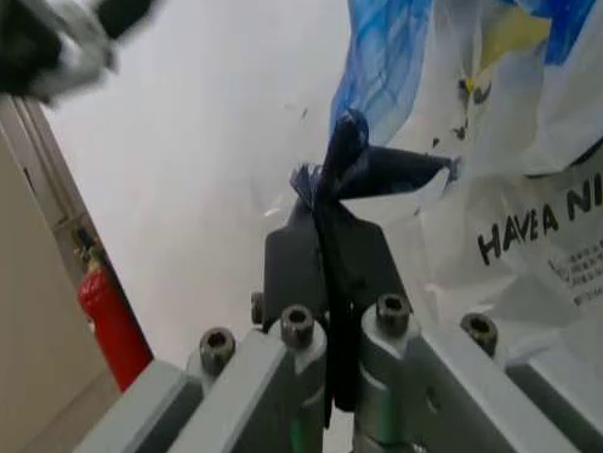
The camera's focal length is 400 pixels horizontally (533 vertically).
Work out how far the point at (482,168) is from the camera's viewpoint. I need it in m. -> approximately 0.362 m
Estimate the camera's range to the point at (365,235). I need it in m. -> approximately 0.119 m
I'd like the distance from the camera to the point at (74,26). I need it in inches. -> approximately 8.5 in
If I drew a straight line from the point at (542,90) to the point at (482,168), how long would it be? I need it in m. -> approximately 0.065 m
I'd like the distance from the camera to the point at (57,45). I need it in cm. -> approximately 20.2 cm
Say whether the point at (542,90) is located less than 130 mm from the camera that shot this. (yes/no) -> no
